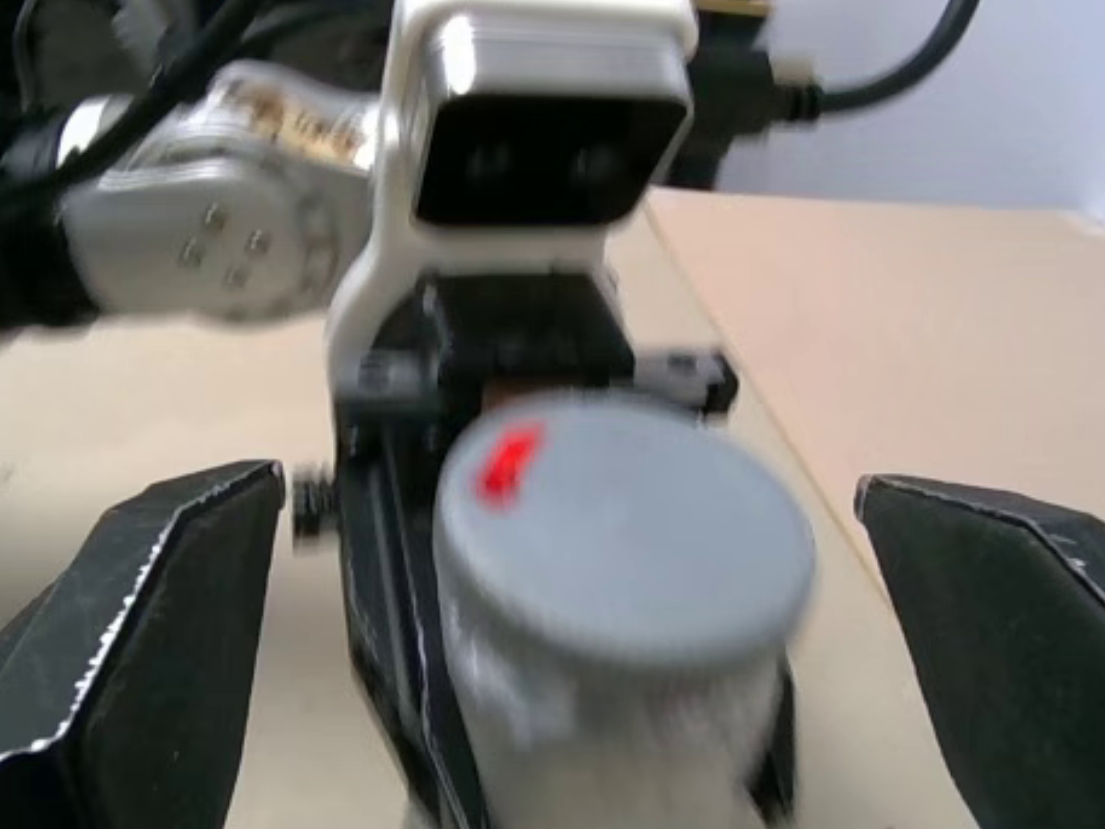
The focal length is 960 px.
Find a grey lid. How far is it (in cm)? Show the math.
Pixel: (641, 547)
Edge pixels: (445, 464), (804, 604)
Apparent span = sqrt((804 - 445)**2 + (604 - 464)**2) = 385 px
True span ~ 4.5 cm
Distance from the camera = focal length * true span / apparent span = 960 * 4.5 / 385 = 11.2 cm
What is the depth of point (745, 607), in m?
0.104
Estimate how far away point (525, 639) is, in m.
0.102
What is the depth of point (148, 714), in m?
0.066
